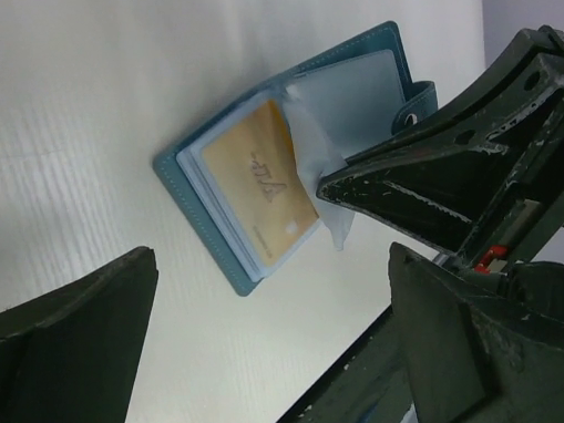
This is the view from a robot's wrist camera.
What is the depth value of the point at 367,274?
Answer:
approximately 39.1 centimetres
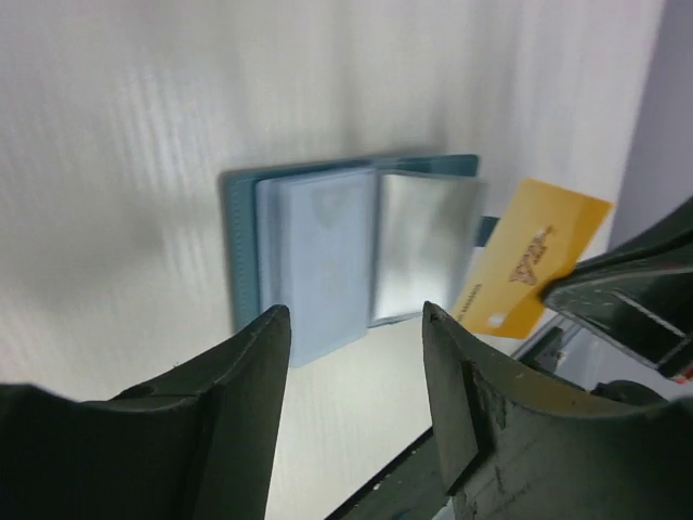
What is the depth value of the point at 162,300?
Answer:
approximately 17.3 centimetres
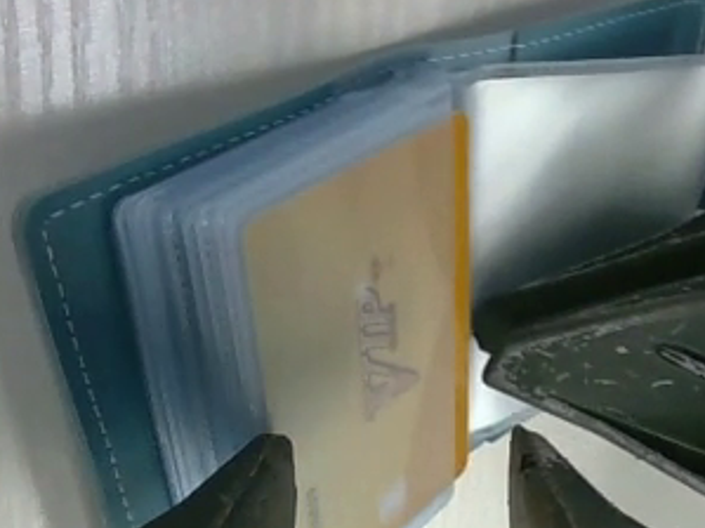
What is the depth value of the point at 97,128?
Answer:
approximately 13.9 centimetres
